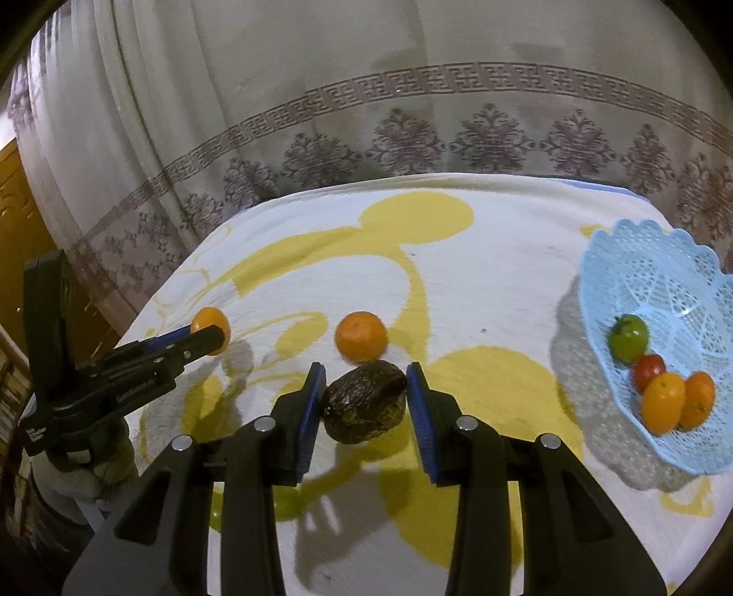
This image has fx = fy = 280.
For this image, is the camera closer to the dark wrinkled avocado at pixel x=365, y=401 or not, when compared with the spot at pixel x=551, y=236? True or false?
True.
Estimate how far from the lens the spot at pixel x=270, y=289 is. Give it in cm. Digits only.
31.2
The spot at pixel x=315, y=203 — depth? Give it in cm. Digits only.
43.3
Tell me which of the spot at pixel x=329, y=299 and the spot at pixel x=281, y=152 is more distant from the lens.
spot at pixel x=281, y=152
